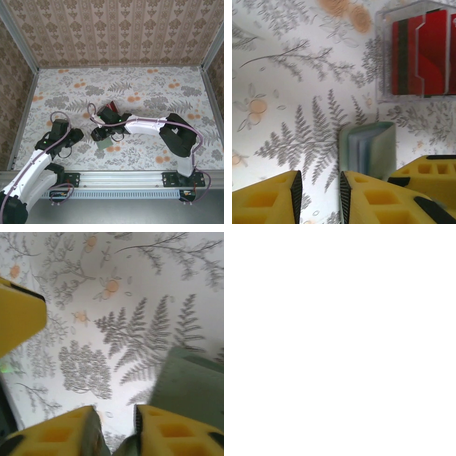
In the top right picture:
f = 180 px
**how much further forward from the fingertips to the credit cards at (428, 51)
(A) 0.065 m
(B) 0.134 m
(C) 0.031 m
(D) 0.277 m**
(B) 0.134 m

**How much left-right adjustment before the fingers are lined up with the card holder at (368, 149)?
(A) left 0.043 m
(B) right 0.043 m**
(B) right 0.043 m

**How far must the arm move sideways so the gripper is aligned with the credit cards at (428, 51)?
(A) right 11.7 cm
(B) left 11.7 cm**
(A) right 11.7 cm

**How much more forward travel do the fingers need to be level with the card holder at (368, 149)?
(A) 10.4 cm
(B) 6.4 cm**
(B) 6.4 cm

